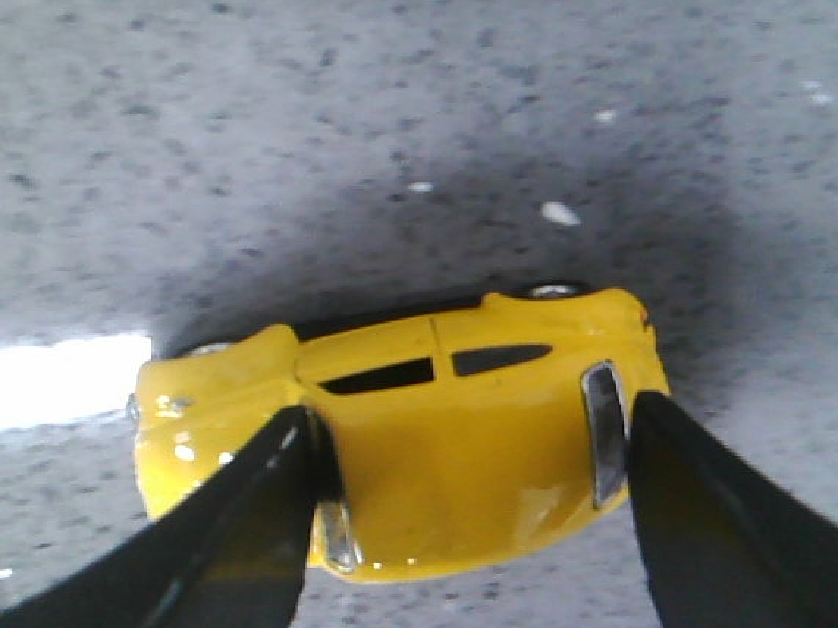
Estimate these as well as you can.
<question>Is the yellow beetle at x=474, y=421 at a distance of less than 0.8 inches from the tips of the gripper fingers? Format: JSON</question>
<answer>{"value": true}</answer>
